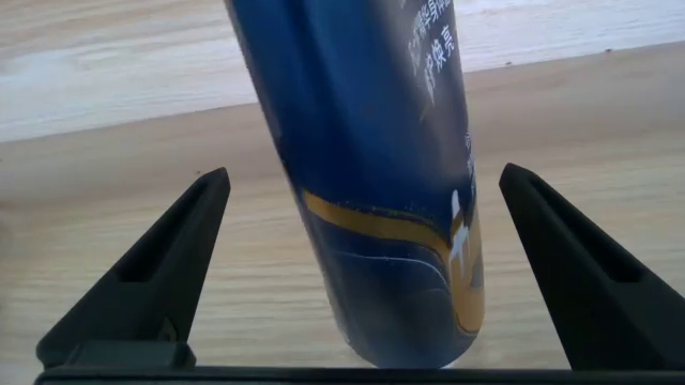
From the viewpoint of this shot, is point x=184, y=214 under 16cm away?

Yes

Is the separation between point x=539, y=225 and the camera under 5cm?

No

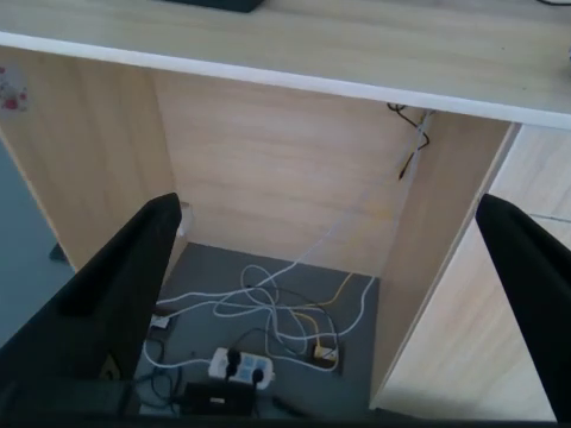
From the viewpoint of this shot, is point x=224, y=126 under 50cm away?

No

Is the separation between the power strip located at x=234, y=364 and the camera under 300cm?

Yes

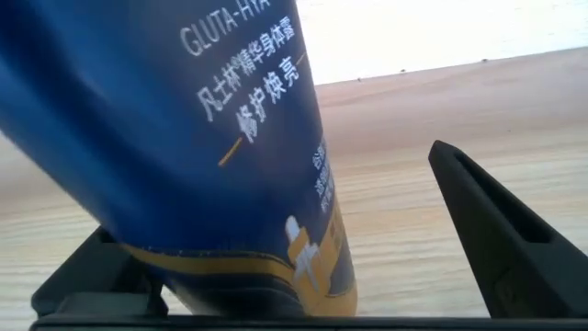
From the viewpoint of this shot, is point x=87, y=251 under 10cm away?

Yes

Is the separation between point x=513, y=219 and the camera under 4cm?

No

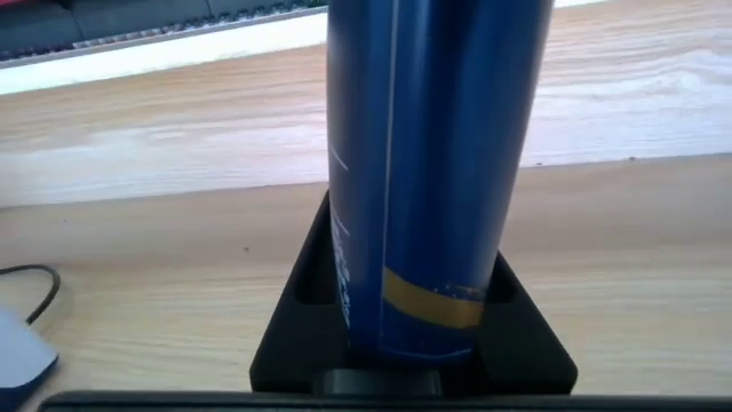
From the viewpoint of this shot, is point x=270, y=295 under 49cm away?

Yes

Is the separation between point x=239, y=363 and the camera under 40cm?

Yes

